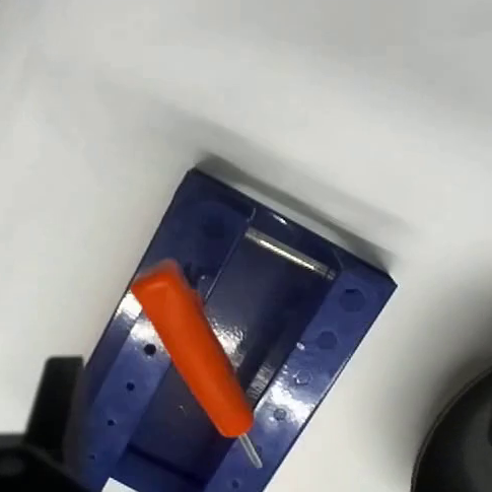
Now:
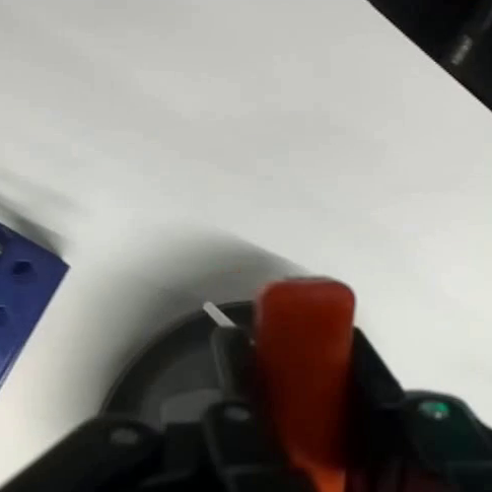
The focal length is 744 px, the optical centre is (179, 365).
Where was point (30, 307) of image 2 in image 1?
[361, 327]
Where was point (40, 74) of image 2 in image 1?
[382, 97]
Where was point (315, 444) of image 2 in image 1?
moved
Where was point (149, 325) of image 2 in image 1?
[481, 344]
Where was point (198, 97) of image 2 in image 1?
out of view
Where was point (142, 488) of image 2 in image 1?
on the gripper
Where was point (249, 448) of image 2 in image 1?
on the gripper
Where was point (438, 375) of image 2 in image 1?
out of view
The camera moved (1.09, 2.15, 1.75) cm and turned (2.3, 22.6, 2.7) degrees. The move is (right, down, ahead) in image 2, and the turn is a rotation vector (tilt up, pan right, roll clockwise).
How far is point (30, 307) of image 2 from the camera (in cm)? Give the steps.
Match in image 1: (361, 327)
Lens distortion: small
Corrected for the turn = (361, 327) rotated by (-2.3, -22.6, -2.7) degrees = (62, 356)
Shift in y = 356 − 307 = 49 px
Pixels from centre = 356 − 365 = -9 px
Depth = (focal length × move down − pixels from centre × move ahead) / shift = (744 × 2.15 − (-9) × 1.75) / 49 = (1599.6 − (-15.75)) / 49 = 1615.35 / 49 = 33.0 cm
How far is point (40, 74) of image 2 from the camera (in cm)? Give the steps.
Match in image 1: (382, 97)
Lens distortion: small
Corrected for the turn = (382, 97) rotated by (-2.3, -22.6, -2.7) degrees = (71, 134)
Shift in y = 134 − 74 = 60 px
Pixels from centre = 134 − 365 = -231 px
Depth = (focal length × move down − pixels from centre × move ahead) / shift = (744 × 2.15 − (-231) × 1.75) / 60 = (1599.6 − (-404.25)) / 60 = 2003.85 / 60 = 33.4 cm
